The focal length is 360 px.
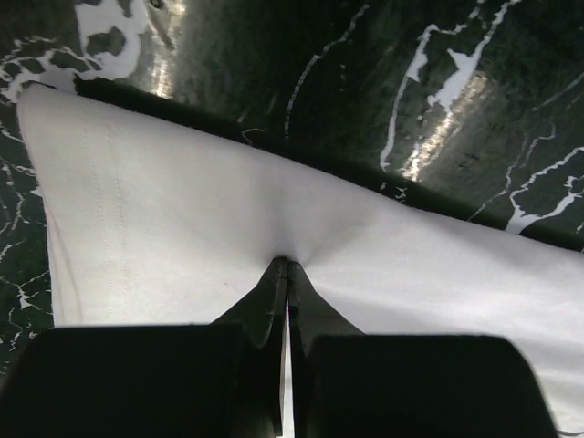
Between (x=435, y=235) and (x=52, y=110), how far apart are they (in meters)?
0.133

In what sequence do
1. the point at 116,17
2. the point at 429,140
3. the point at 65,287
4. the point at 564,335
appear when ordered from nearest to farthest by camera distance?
the point at 116,17, the point at 429,140, the point at 65,287, the point at 564,335

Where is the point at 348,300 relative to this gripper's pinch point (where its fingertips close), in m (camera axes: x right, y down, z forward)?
(0.027, 0.016, 0.011)

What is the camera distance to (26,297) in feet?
0.556

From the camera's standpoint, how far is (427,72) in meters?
0.096

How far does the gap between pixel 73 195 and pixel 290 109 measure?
81mm

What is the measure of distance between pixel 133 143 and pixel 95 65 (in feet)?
0.077

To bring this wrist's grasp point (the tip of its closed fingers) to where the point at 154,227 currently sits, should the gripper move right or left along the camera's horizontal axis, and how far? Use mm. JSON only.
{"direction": "left", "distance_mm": 50}

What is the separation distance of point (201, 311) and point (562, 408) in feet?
0.831

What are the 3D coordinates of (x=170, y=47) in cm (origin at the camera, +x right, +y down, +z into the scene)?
(-3.2, -4.5, 9.1)

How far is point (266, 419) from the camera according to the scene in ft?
0.224

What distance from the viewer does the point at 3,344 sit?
0.661ft

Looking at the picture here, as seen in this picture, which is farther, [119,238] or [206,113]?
[119,238]

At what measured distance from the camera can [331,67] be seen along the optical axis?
9.5 centimetres

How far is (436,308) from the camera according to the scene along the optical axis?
0.166 m

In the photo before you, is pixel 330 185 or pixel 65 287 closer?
pixel 330 185

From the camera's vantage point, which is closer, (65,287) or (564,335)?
(65,287)

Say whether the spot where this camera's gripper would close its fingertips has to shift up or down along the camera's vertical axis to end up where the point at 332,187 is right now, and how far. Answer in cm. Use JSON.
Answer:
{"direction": "up", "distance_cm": 3.1}

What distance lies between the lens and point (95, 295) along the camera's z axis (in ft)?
0.514

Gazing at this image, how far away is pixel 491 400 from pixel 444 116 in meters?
0.092

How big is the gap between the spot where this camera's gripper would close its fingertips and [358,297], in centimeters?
3.5

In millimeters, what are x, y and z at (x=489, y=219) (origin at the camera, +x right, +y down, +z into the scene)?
(74, -1, 134)

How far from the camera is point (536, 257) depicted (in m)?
0.144

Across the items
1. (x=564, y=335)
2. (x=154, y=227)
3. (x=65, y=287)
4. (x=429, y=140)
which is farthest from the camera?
(x=564, y=335)

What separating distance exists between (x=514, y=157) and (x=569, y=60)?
0.030 m

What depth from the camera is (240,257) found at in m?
0.142

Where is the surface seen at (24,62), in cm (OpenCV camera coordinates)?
(-7.2, -4.3, 9.4)
